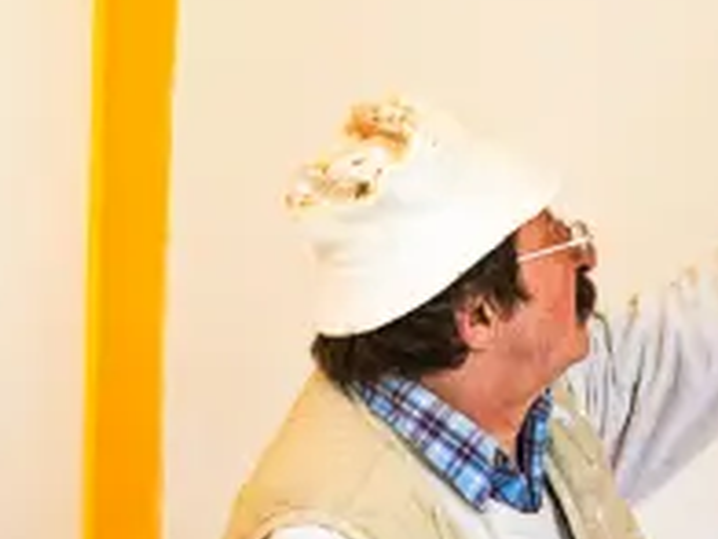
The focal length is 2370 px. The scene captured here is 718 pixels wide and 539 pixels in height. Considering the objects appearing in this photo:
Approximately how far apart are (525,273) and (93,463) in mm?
1102

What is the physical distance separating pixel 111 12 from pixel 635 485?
1.00 metres

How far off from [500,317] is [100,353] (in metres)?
1.08

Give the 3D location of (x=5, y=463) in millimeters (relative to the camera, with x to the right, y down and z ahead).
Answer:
(-379, 208, 2523)

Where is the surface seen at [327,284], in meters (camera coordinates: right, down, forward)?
(-0.02, 0.01, 1.65)

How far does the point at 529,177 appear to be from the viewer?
5.44 ft

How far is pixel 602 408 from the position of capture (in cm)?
188

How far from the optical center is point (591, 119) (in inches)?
89.8

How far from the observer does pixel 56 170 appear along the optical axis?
261 cm

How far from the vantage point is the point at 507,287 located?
164cm

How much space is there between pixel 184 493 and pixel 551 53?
0.63 meters

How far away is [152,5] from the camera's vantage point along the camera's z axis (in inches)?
103

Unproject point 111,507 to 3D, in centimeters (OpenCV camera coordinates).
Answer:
(-28, 27, 263)

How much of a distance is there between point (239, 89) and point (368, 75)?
0.54 feet

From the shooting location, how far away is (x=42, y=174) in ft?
8.48

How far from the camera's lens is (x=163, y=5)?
2612 mm

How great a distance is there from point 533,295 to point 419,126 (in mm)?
143

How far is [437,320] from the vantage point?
162 centimetres
